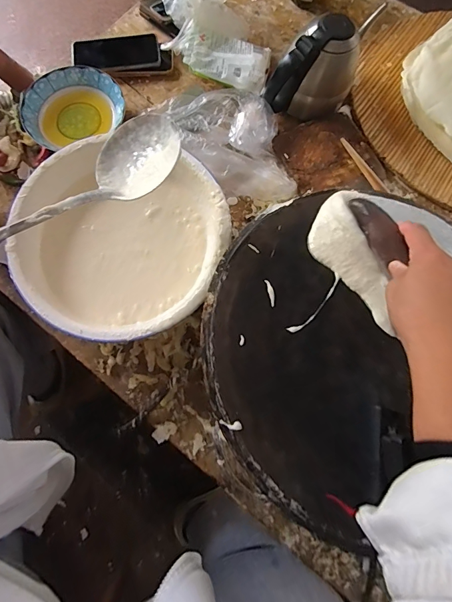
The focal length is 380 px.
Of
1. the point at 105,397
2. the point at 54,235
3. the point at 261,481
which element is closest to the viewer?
the point at 261,481

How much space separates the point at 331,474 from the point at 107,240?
15.29 inches

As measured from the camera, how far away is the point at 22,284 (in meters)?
0.47

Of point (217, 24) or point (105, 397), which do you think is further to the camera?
point (105, 397)

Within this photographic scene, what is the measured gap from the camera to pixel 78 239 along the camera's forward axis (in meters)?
0.54

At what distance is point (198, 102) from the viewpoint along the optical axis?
570mm

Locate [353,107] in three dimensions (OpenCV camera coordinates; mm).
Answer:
(235, -359, 662)

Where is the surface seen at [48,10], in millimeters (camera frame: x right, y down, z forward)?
(-626, -1027, 1110)

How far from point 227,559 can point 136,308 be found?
1.200 ft

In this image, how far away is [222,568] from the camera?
61.0cm

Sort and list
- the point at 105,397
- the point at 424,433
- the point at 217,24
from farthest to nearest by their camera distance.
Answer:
the point at 105,397 > the point at 217,24 > the point at 424,433

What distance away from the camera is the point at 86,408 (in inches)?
39.25

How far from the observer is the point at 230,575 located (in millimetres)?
589

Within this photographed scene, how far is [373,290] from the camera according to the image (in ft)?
1.49

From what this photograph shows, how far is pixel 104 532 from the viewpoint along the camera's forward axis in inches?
38.60

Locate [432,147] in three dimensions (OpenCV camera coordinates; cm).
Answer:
(35.9, -27.5, 66.0)

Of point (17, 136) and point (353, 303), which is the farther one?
point (17, 136)

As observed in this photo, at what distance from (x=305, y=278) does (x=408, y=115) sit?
44.2 cm

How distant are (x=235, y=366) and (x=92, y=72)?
21.36 inches

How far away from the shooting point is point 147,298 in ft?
1.76

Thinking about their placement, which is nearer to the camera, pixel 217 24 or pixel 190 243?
pixel 190 243

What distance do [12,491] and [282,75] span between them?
0.61 metres

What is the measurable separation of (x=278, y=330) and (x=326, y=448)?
11.8cm
